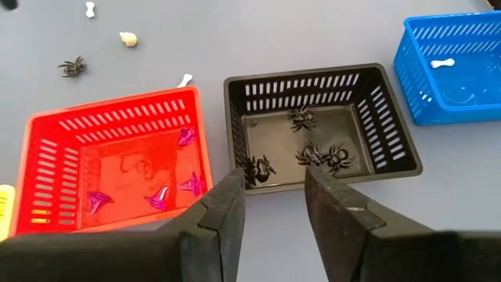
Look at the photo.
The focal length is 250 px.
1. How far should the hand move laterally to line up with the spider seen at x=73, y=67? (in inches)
9.0 to the left
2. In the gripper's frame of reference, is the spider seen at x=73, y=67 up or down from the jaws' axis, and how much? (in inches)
1.3 up
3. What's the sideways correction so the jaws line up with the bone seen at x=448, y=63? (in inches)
8.9 to the right
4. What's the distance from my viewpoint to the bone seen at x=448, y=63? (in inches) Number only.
11.8
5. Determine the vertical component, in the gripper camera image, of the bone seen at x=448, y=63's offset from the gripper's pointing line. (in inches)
1.5 up
